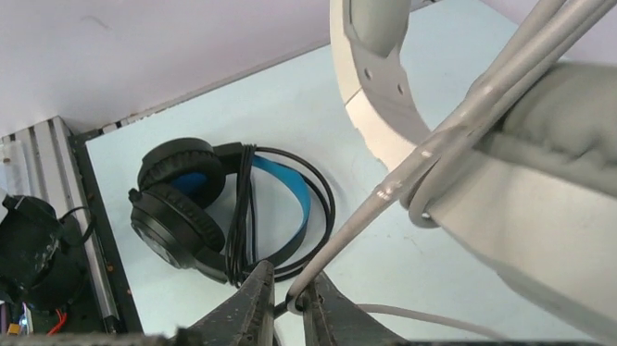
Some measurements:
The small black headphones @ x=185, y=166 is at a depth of 42.3cm.
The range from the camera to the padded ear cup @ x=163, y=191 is 39.9cm.
